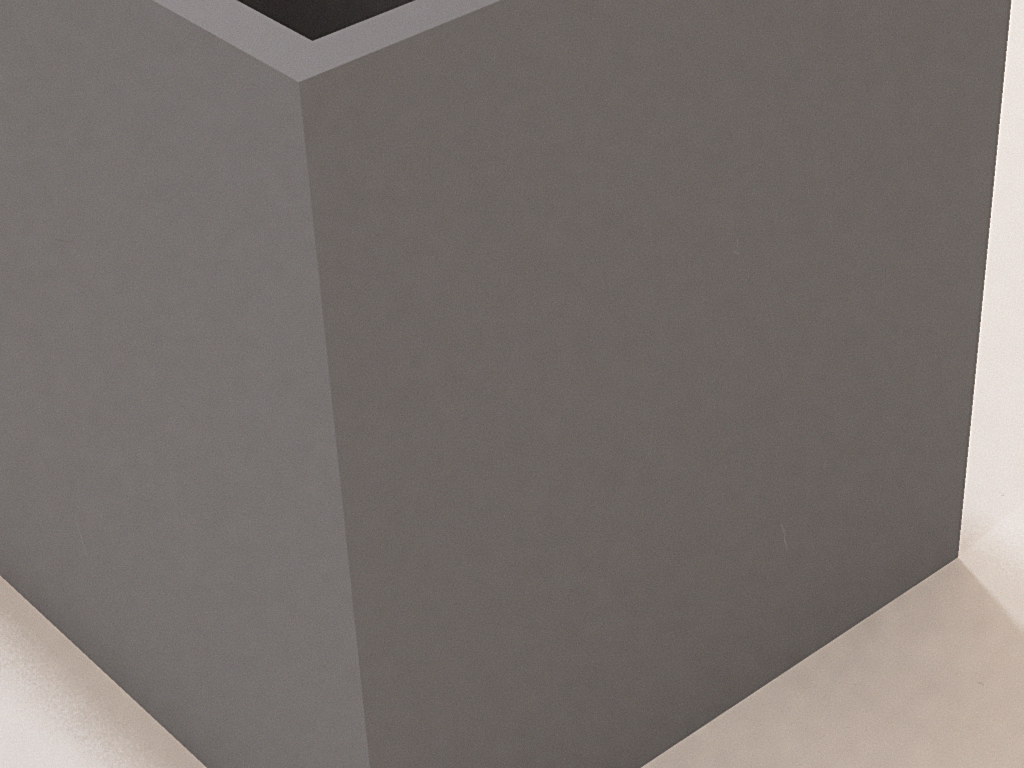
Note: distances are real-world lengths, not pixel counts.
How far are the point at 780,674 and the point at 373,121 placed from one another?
236 mm

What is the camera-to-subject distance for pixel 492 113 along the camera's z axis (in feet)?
1.411

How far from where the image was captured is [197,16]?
41.8 centimetres

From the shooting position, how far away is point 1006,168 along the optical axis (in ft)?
2.617

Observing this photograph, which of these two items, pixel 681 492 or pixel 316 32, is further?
pixel 316 32

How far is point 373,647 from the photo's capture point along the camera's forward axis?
1.555 ft

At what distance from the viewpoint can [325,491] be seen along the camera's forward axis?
453 millimetres

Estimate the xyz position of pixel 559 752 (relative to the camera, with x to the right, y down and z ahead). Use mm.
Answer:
(11, 87, 536)

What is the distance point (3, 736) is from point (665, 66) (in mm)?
256

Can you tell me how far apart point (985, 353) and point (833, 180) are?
21.0cm

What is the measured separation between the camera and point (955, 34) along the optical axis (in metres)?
0.519

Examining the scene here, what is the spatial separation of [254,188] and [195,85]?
2.3cm

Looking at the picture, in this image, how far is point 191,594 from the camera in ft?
1.738

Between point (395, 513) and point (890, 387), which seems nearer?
point (395, 513)

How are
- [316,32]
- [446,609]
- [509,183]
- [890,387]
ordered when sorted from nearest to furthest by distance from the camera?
[509,183]
[446,609]
[890,387]
[316,32]

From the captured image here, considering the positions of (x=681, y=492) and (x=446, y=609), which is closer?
(x=446, y=609)

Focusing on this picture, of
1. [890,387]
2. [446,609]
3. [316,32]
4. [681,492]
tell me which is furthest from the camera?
[316,32]

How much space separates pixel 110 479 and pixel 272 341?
112 millimetres

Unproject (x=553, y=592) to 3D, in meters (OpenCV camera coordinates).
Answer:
(0.009, 0.047, 0.508)

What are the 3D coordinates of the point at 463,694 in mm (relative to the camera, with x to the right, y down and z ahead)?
(-11, 69, 502)

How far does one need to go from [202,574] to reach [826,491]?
157 millimetres

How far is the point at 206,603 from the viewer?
52.5 centimetres

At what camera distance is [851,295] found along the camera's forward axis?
1.758 feet
